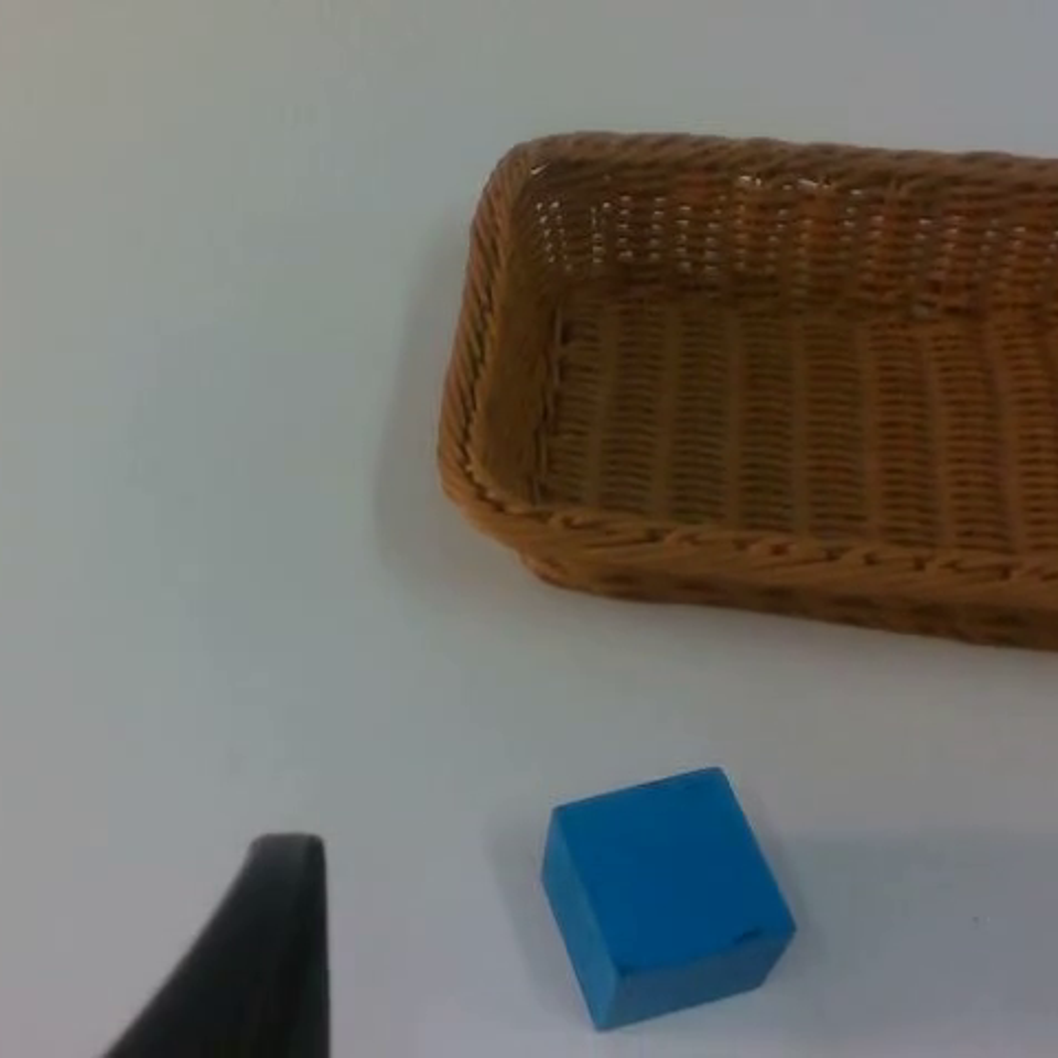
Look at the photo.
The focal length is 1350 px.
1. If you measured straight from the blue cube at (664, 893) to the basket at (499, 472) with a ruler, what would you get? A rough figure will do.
15 centimetres.
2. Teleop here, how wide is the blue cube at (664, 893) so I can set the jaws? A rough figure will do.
6 centimetres.
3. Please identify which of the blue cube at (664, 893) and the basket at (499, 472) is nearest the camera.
The blue cube.
